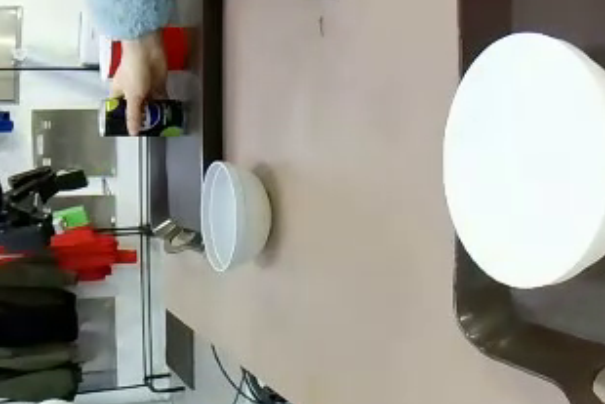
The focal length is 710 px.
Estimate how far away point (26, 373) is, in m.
4.016
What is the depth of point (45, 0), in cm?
390.6
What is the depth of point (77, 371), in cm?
419.8
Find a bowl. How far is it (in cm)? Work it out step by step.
Pixel: (233, 198)
Edge pixels: (236, 166), (236, 268)
Size in the image = 268 - 166 = 102 px
Actual size: about 9.9 cm
Distance from the camera = focal length * actual size / size in the image = 710 * 9.9 / 102 = 68.9 cm
